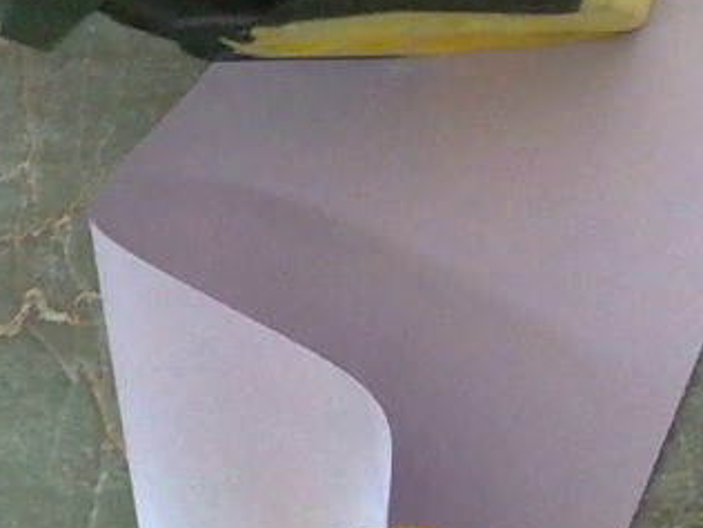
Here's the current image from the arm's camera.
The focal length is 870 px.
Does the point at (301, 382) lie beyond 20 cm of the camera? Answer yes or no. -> no
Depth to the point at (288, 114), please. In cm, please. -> around 15.6 cm
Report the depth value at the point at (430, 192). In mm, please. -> around 140 mm
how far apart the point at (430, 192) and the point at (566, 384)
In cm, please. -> around 3.8 cm
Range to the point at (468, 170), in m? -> around 0.139 m
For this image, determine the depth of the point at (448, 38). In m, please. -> around 0.121 m
